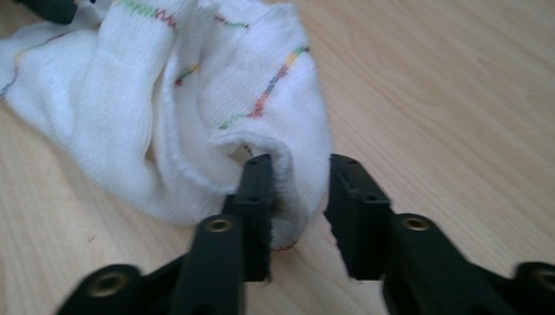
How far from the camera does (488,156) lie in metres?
0.165

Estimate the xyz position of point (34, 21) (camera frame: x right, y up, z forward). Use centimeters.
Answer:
(-15.3, 8.6, 17.9)

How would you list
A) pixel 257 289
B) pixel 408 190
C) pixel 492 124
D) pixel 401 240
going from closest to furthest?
pixel 401 240 → pixel 257 289 → pixel 408 190 → pixel 492 124

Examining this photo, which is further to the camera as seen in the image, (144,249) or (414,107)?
(414,107)

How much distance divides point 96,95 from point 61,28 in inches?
4.03

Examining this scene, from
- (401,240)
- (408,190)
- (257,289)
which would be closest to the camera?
(401,240)

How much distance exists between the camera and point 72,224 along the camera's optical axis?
0.128 m

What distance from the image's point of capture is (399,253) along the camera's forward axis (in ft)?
0.203

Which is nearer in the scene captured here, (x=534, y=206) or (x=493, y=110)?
(x=534, y=206)

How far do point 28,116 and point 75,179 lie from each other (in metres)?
0.040

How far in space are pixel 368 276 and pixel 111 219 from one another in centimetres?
11.5

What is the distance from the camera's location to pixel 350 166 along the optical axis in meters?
0.089

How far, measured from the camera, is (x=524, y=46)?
211 millimetres

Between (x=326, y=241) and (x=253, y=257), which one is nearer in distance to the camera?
(x=253, y=257)

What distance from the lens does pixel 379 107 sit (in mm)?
173

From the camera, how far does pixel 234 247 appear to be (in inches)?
2.38

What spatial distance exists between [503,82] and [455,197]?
0.102 m

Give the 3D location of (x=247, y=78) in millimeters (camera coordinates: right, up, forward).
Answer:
(-15, 41, 149)

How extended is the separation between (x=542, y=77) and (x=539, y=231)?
11.8 cm

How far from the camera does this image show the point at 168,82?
95 millimetres

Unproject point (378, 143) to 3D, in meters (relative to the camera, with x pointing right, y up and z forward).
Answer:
(0.057, 0.008, 0.162)

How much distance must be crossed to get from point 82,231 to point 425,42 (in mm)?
238

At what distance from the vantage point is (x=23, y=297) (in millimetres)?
114
